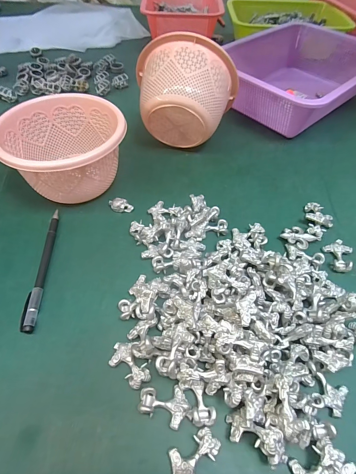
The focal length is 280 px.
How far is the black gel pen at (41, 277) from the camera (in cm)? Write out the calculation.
Edge pixels: (56, 209), (25, 333)
Actual size parallel to the image plane ≈ 14.0 cm
Size in the image = √((56 − 25)² + (333 − 209)²) = 128 px
Depth = focal length × actual size ÷ size in the image = 280 × 14.0 ÷ 128 = 30.6 cm
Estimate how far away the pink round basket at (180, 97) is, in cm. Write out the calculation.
Edge pixels: (187, 32), (187, 148)
Actual size parallel to the image plane ≈ 16.5 cm
Size in the image = 148 − 32 = 116 px
Depth = focal length × actual size ÷ size in the image = 280 × 16.5 ÷ 116 = 39.8 cm
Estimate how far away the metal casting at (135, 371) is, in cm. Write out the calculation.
Edge pixels: (117, 342), (147, 382)
Actual size parallel to the image plane ≈ 4.3 cm
Size in the image = √((147 − 117)² + (382 − 342)²) = 50 px
Depth = focal length × actual size ÷ size in the image = 280 × 4.3 ÷ 50 = 24.1 cm
